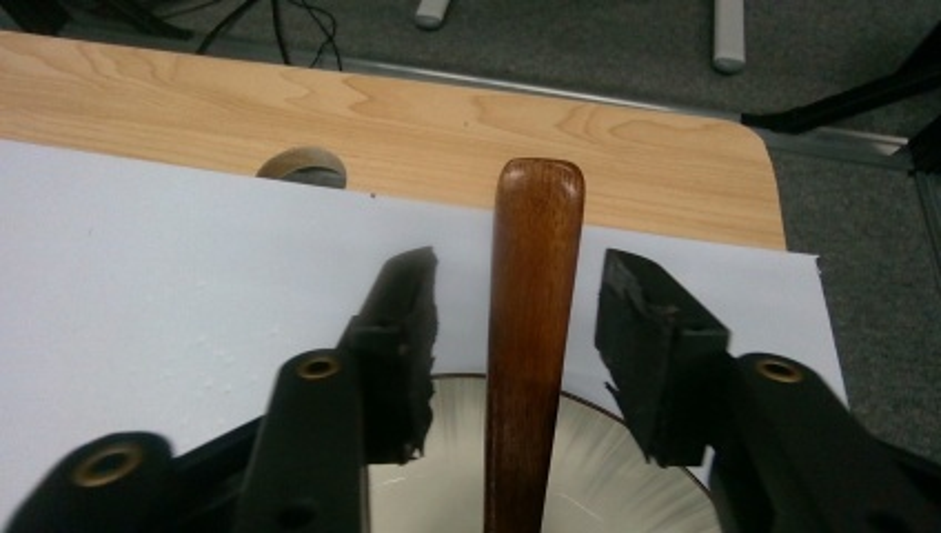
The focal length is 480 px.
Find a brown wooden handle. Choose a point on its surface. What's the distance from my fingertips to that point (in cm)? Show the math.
Where the fingertips would meet: pixel (507, 294), depth ≈ 11.2 cm
Brown wooden handle: pixel (540, 192), depth ≈ 7.5 cm
Forward = object depth − fingertip depth = 7.5 − 11.2 = -3.7 cm
Right of the fingertips ≈ 0.2 cm
Down from the fingertips ≈ -1.8 cm
Straight-line distance = √(forward² + right² + down²) = √((-3.7)² + 0.2² + (-1.8)²) = 4.1 cm
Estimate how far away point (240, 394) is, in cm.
18.5
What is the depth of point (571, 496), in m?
0.158
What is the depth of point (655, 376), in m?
0.076
